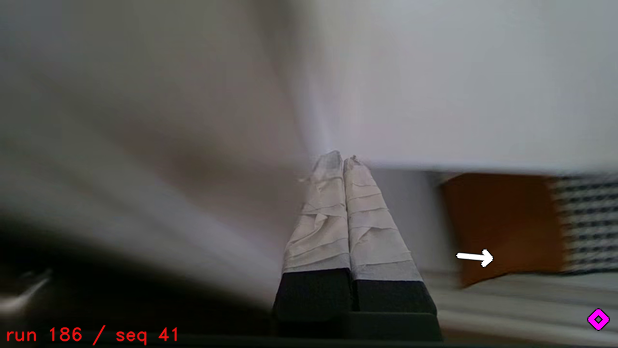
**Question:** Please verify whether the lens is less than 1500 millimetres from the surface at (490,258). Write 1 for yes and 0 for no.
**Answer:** 1

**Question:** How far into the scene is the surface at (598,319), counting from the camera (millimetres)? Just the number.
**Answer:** 579

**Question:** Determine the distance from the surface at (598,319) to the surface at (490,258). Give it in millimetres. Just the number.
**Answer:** 208

